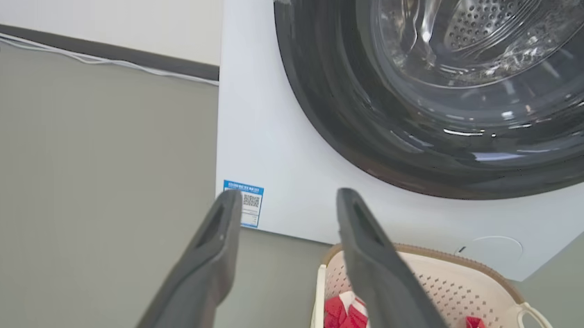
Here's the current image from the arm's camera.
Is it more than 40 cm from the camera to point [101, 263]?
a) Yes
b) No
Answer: a) Yes
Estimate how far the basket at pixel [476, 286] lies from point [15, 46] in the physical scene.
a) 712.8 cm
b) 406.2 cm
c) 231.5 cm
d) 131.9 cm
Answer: d) 131.9 cm
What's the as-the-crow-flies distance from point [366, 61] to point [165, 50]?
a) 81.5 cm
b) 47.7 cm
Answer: a) 81.5 cm
